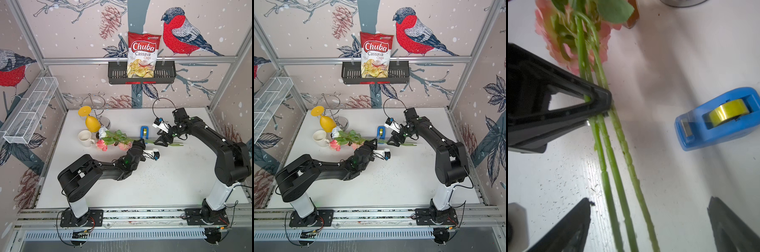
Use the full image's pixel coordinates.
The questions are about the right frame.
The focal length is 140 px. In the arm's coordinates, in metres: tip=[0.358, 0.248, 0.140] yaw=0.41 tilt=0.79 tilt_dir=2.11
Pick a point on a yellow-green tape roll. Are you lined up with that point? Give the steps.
Yellow-green tape roll: at (727, 111)
Spot straight below the gripper: (662, 187)
Gap right in the image ~ 0.088 m
Gap up in the image ~ 0.089 m
Image right, in the arm's axes = (cos(yaw), sin(yaw)) = (cos(0.41), sin(0.41)) = (0.917, 0.399)
Image up, in the arm's axes = (-sin(yaw), cos(yaw)) = (-0.399, 0.917)
Move = gap right * image right + gap up * image up = 0.088 * (0.917, 0.399) + 0.089 * (-0.399, 0.917) = (0.045, 0.117) m
New position = tip + move = (0.358, 0.248) + (0.045, 0.117) = (0.403, 0.365) m
Length of the move = sqrt(0.045**2 + 0.117**2) = 0.125 m
Lined up (within 0.02 m)? 0.125 >= 0.02, so no
